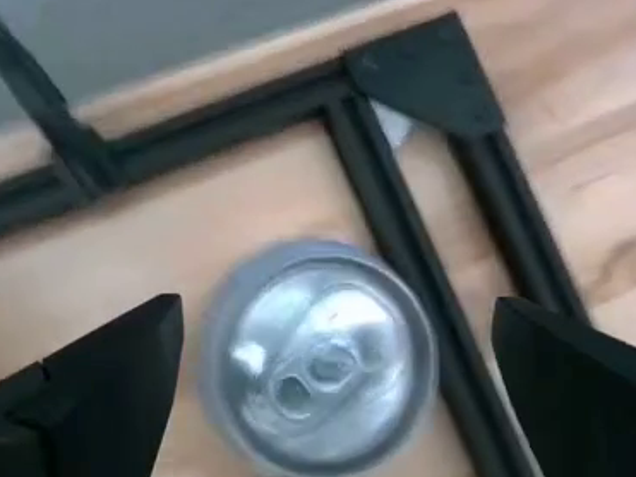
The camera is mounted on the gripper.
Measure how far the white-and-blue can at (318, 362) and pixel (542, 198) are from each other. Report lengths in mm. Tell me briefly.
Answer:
The real-world distance between the white-and-blue can at (318, 362) and pixel (542, 198) is approximately 176 millimetres.
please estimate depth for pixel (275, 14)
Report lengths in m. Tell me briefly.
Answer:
Pixel (275, 14) is at a depth of 1.065 metres.
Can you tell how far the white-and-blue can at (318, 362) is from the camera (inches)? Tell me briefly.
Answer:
From the viewpoint of this photo, the white-and-blue can at (318, 362) is 5.1 inches away.
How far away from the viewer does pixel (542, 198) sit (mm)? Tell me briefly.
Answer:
The camera is separated from pixel (542, 198) by 265 millimetres.
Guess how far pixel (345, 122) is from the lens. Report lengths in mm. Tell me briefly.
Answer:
The z-distance from the camera to pixel (345, 122) is 238 millimetres.
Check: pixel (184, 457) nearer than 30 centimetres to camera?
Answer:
Yes
